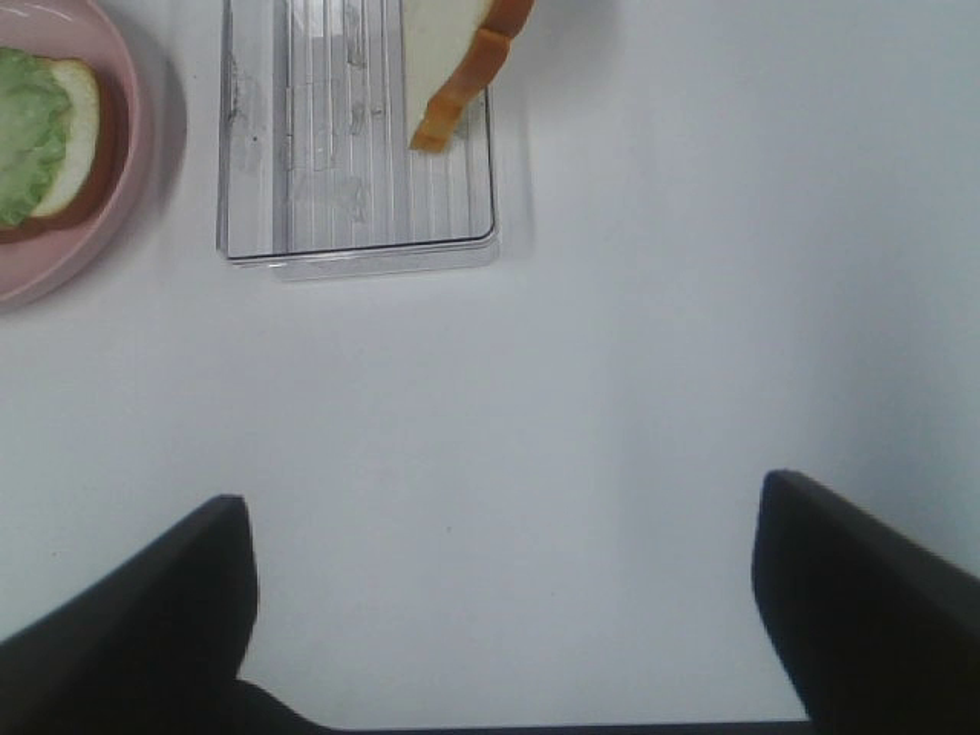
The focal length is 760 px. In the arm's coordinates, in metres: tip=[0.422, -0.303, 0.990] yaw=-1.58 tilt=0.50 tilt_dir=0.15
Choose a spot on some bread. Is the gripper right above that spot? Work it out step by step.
Bread: pixel (72, 190)
Spot straight below the gripper: (521, 471)
Error right in the picture ≈ -0.233 m
Error up in the picture ≈ 0.144 m
Picture right, in the arm's axes = (cos(yaw), sin(yaw)) = (cos(-1.58), sin(-1.58)) = (-0.009, -1.000)
Picture up, in the arm's axes = (-sin(yaw), cos(yaw)) = (1.000, -0.009)
Move = error right × picture right + error up × picture up = -0.233 × (-0.009, -1.000) + 0.144 × (1.000, -0.009) = (0.146, 0.232) m
New position = tip + move = (0.422, -0.303) + (0.146, 0.232) = (0.568, -0.071) m
Length of the move = √(0.146² + 0.232²) = 0.274 m
Lined up (within 0.02 m)? 0.274 ≥ 0.02, so no
